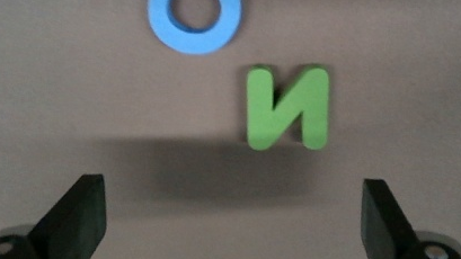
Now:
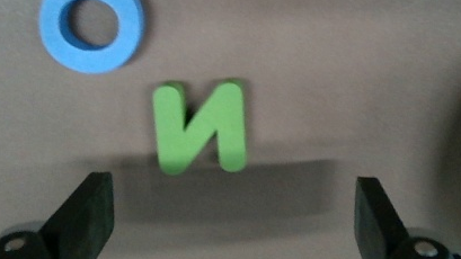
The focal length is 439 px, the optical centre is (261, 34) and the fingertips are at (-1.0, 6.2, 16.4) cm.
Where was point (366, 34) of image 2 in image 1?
[443, 28]
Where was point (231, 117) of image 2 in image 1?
[317, 100]
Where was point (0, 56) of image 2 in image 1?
[107, 35]
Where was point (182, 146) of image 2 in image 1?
[270, 125]
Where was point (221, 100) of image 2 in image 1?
[308, 84]
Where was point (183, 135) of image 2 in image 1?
[271, 115]
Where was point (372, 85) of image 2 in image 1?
[444, 75]
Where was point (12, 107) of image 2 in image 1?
[115, 83]
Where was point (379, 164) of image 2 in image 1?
[444, 150]
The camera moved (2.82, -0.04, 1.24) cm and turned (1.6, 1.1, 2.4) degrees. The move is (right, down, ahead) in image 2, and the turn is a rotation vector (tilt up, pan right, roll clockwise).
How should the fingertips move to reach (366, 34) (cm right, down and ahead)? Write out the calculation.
Same point in image 1: (443, 28)
Lens distortion: small
Corrected for the turn = (443, 28) rotated by (-1.6, -1.1, -2.4) degrees = (433, 33)
Shift in x = 433 - 366 = 67 px
Pixels from centre = 433 - 261 = 172 px
Depth = (focal length · move right - pixels from centre · move ahead) / shift = (439 · 2.82 - 172 · 1.24) / 67 = (1237.98 - 213.28) / 67 = 1024.7 / 67 = 15.3 cm
Right of the camera = (x - centre x) · depth / focal length = (366 - 261) · 15.3 / 439 = 3.7 cm
Down from the camera = (y - centre y) · depth / focal length = (34 - 34) · 15.3 / 439 = 0.0 cm
Offset = (right, down, depth) - fingertips = (3.7, 0.0, 15.3) - (-1.0, 6.2, 16.4) = (4.7, -6.2, -1.1) cm
Would closing now pinch that exact spot? no
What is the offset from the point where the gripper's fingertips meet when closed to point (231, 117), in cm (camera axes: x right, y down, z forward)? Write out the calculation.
Same point in image 1: (317, 100)
Lens distortion: small
Corrected for the turn = (317, 100) rotated by (-1.6, -1.1, -2.4) degrees = (312, 110)
Shift in x = 312 - 231 = 81 px
Pixels from centre = 312 - 261 = 51 px
Depth = (focal length · move right - pixels from centre · move ahead) / shift = (439 · 2.82 - 51 · 1.24) / 81 = (1237.98 - 63.24) / 81 = 1174.74 / 81 = 14.5 cm
Right of the camera = (x - centre x) · depth / focal length = (231 - 261) · 14.5 / 439 = -1.0 cm
Down from the camera = (y - centre y) · depth / focal length = (117 - 34) · 14.5 / 439 = 2.7 cm
Offset = (right, down, depth) - fingertips = (-1.0, 2.7, 14.5) - (-1.0, 6.2, 16.4) = (0.0, -3.5, -1.9) cm
Would closing now pinch that exact spot? no
